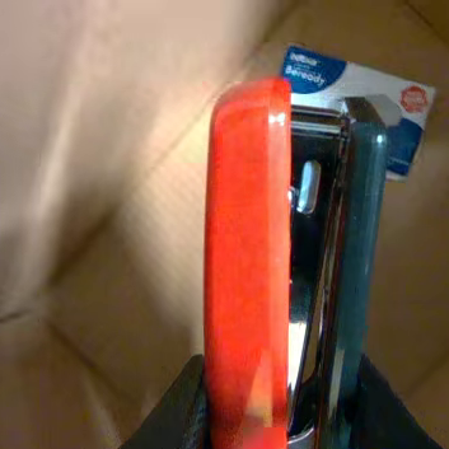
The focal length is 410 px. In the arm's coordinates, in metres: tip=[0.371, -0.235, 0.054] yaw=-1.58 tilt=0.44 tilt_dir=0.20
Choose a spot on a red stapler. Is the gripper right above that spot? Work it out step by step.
Red stapler: pixel (252, 266)
Spot straight below the gripper: (281, 376)
Error right in the image ≈ -0.001 m
Error up in the image ≈ 0.029 m
Image right, in the arm's axes = (cos(yaw), sin(yaw)) = (cos(-1.58), sin(-1.58)) = (-0.009, -1.000)
Image up, in the arm's axes = (-sin(yaw), cos(yaw)) = (1.000, -0.009)
Move = error right * image right + error up * image up = -0.001 * (-0.009, -1.000) + 0.029 * (1.000, -0.009) = (0.029, 0.001) m
New position = tip + move = (0.371, -0.235) + (0.029, 0.001) = (0.400, -0.234) m
Distance to move = sqrt(0.029^2 + 0.001^2) = 0.029 m
Lined up (within 0.02 m)? 0.029 >= 0.02, so no
